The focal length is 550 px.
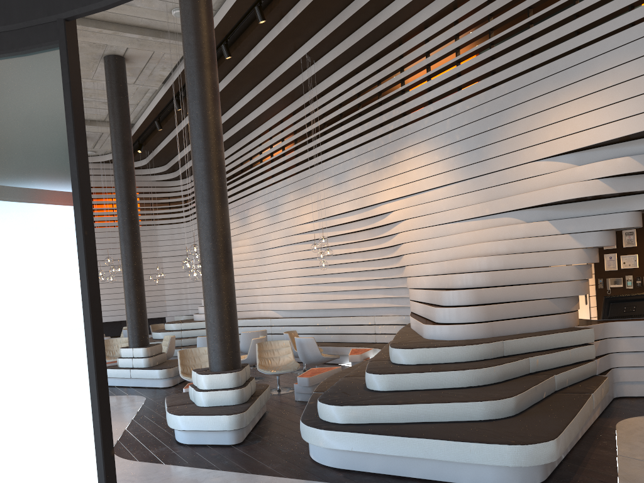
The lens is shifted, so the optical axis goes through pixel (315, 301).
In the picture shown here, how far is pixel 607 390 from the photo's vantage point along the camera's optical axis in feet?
19.8

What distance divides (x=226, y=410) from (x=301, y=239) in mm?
6276

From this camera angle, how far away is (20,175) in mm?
1698

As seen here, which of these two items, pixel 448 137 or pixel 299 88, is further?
pixel 299 88

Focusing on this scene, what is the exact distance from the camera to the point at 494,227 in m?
7.13

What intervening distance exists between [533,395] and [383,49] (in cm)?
618

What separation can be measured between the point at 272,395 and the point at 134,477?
3511 mm

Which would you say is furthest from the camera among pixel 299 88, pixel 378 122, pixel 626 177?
pixel 299 88

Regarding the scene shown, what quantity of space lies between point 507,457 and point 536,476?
1.11ft

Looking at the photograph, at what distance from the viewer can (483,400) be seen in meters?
4.63

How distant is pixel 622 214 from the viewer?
20.0 ft

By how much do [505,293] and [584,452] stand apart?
197 centimetres

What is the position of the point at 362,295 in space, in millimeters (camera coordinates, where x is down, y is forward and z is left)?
(-109, 10844, -919)

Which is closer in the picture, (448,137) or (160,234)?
(448,137)

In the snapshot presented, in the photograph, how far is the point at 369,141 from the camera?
9.42m

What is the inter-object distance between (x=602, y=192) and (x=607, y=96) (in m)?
0.97

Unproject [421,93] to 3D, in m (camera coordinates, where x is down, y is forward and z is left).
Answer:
(-3.09, 8.24, -1.57)

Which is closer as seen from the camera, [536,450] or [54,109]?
[54,109]

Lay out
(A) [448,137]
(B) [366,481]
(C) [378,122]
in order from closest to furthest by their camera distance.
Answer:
1. (B) [366,481]
2. (A) [448,137]
3. (C) [378,122]

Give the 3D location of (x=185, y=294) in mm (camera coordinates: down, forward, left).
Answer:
(-226, 18251, 4290)

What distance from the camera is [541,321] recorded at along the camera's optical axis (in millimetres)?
6149

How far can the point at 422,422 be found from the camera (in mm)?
4719

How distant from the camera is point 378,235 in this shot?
31.6ft
